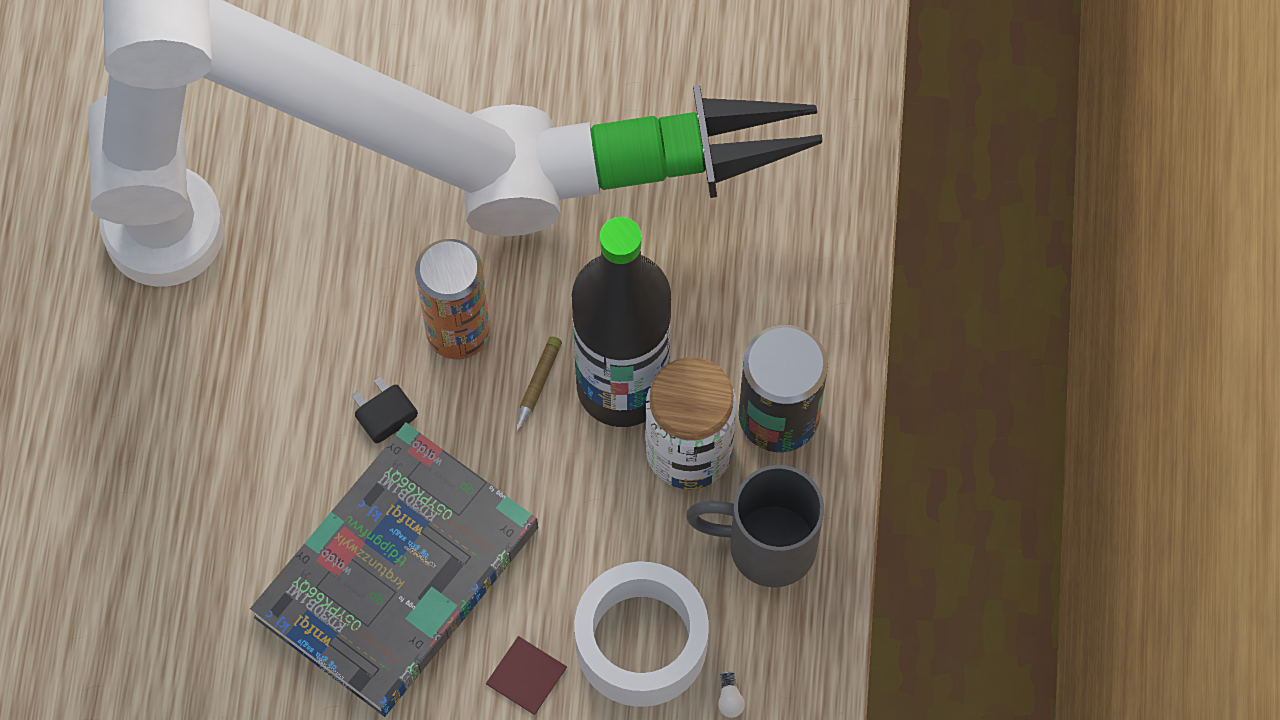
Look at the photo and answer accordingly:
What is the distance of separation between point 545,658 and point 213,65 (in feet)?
1.782

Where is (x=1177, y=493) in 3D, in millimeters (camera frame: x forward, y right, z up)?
(2468, 447, -111)

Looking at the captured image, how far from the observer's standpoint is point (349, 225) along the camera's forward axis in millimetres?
2483

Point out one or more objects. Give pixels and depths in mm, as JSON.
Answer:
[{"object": "charger", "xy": [384, 411], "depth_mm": 2400}, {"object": "tile", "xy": [526, 675], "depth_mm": 2338}]

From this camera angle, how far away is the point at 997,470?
329.8cm

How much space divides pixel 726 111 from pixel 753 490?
12.24 inches

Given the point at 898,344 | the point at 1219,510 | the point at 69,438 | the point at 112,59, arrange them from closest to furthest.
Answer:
the point at 112,59 < the point at 1219,510 < the point at 69,438 < the point at 898,344

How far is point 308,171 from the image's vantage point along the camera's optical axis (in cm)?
250.1

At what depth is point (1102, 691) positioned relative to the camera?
9.295 ft

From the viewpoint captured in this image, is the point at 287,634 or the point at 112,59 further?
the point at 287,634

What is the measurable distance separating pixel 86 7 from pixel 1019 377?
1.238 metres

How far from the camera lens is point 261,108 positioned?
2523 mm

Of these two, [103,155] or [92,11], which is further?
[92,11]

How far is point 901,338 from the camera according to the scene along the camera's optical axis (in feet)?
11.008

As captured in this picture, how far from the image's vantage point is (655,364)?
2.315 meters

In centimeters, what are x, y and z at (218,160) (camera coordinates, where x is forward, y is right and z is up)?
(250.5, -35.6, 16.9)

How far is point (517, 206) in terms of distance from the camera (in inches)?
93.27

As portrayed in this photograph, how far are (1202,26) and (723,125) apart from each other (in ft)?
1.459
